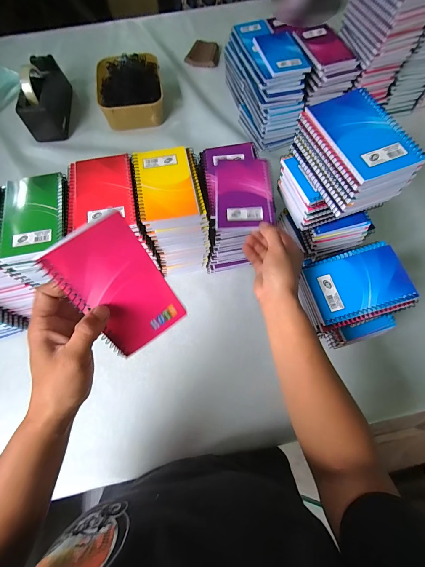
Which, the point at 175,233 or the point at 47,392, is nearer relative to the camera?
the point at 47,392

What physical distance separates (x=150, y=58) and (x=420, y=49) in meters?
0.611

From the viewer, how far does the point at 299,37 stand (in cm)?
59.7

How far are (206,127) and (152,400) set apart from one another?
0.684 meters

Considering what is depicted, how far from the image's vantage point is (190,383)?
0.516 meters

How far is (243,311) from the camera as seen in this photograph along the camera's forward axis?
546mm

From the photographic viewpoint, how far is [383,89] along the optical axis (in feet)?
2.101

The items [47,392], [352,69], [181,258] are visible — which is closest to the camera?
[47,392]

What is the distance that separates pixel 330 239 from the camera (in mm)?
440

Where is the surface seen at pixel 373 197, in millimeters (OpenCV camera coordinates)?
(198, -105, 345)

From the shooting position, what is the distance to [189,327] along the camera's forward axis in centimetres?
54.7

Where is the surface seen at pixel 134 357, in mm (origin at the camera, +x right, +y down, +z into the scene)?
(-143, 136, 517)

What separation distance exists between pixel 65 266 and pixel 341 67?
0.665m

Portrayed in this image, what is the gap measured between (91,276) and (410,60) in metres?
0.778

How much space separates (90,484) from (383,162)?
1.988 ft

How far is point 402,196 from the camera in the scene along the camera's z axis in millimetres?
676

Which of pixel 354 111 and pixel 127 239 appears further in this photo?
pixel 354 111

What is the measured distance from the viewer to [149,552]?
212 mm

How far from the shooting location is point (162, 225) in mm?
401

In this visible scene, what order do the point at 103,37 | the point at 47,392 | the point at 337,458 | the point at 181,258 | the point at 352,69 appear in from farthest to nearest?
the point at 103,37 → the point at 352,69 → the point at 181,258 → the point at 337,458 → the point at 47,392

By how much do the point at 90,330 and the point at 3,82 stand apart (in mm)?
970

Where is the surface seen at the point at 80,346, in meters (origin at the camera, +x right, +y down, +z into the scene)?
(-0.112, 0.053, 0.238)

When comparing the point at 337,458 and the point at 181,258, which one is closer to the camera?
the point at 337,458
